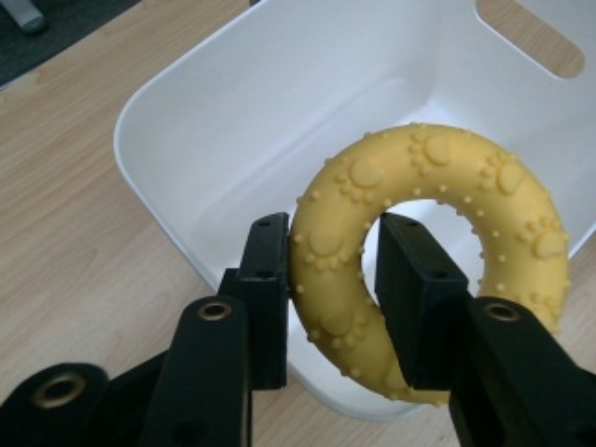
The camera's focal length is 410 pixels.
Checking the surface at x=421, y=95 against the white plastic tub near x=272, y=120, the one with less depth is the white plastic tub near x=272, y=120.
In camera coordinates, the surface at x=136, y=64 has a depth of 36.7 cm.
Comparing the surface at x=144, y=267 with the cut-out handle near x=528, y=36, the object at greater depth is the cut-out handle near x=528, y=36.
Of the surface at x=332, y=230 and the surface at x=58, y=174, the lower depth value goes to the surface at x=332, y=230.
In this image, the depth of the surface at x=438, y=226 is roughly 32.6 cm.
